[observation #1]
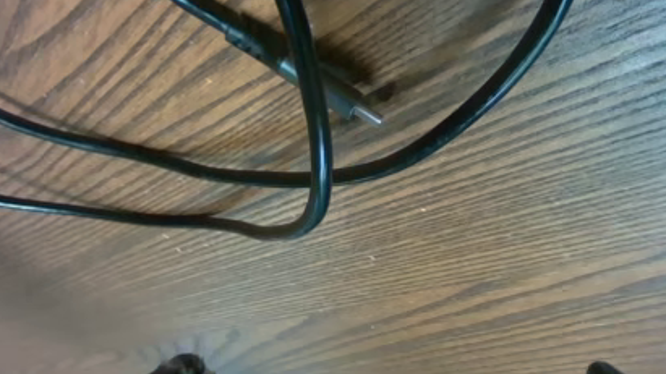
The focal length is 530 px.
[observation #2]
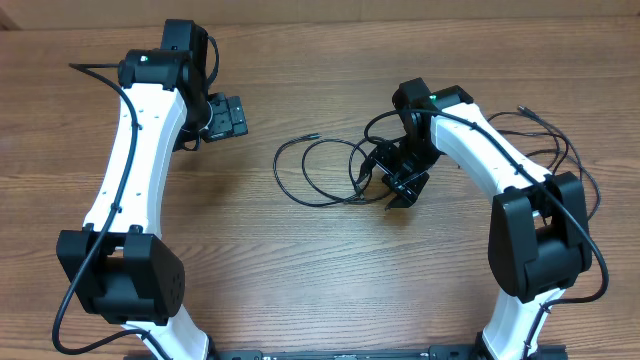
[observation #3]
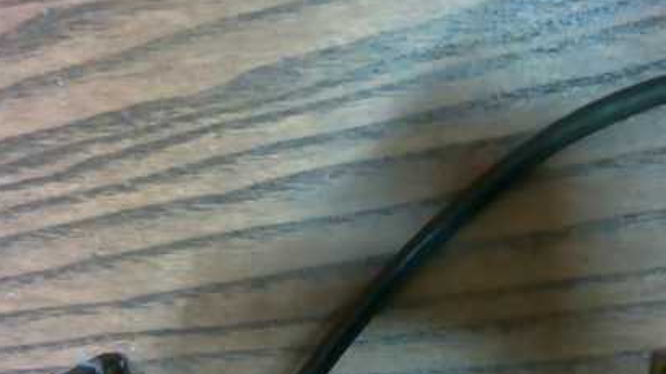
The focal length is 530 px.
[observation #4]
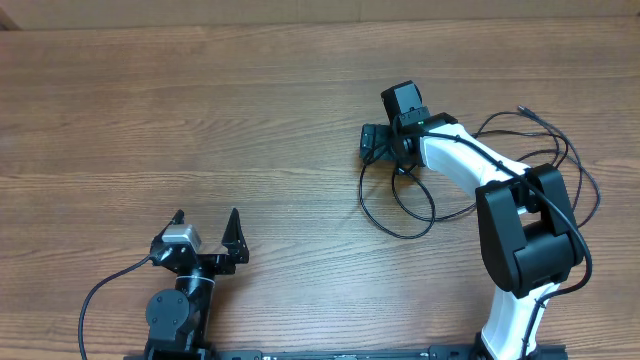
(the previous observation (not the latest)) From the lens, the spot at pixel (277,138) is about 11.3 centimeters away.
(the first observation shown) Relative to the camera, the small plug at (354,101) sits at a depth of 13.3 centimeters.
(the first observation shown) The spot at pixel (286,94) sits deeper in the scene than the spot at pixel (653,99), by 3.9 centimeters.
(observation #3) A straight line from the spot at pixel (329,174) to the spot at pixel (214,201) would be 2.7 centimeters long.
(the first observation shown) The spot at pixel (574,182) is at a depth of 14.0 centimeters.
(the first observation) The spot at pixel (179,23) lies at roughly 14.3 centimeters from the camera.
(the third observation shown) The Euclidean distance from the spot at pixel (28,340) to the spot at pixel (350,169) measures 8.9 centimeters.
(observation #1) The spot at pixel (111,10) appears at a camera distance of 14.7 centimeters.
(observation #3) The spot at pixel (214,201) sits 11.8 centimeters from the camera.
